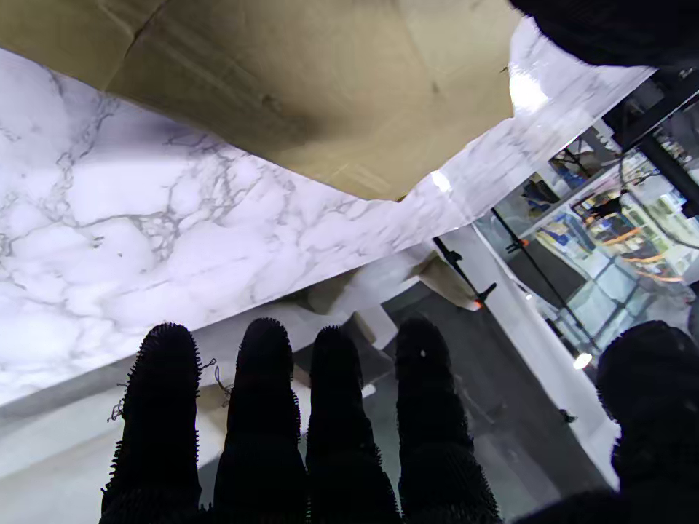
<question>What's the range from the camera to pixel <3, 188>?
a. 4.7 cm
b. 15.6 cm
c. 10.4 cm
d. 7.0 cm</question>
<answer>b</answer>
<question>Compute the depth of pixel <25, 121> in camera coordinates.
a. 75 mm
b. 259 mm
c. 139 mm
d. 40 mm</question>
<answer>c</answer>
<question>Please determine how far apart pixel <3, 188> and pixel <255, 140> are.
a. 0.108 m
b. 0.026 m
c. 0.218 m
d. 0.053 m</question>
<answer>a</answer>
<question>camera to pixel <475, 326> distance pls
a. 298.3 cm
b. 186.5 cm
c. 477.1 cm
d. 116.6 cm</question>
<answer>d</answer>
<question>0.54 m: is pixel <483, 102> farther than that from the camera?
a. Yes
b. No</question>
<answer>b</answer>
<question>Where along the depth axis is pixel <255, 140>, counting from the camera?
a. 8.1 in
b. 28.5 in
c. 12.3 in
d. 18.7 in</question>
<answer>a</answer>
